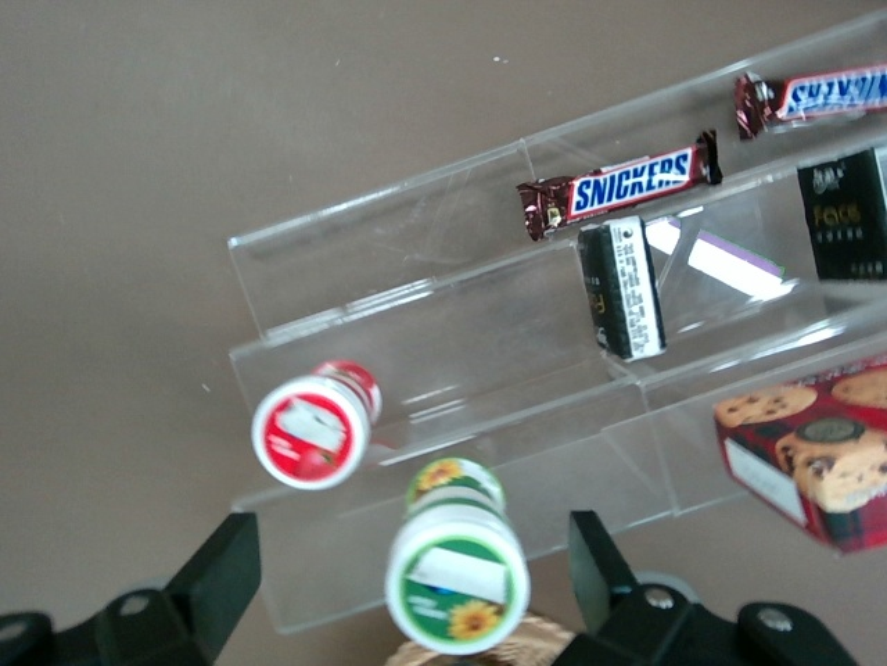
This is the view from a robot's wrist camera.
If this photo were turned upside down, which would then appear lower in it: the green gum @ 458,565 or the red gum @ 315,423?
the red gum
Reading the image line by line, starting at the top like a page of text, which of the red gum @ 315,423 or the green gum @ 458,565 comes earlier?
the red gum
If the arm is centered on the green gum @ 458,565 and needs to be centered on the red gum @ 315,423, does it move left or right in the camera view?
left
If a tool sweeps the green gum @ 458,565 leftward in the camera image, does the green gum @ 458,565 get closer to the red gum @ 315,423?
yes
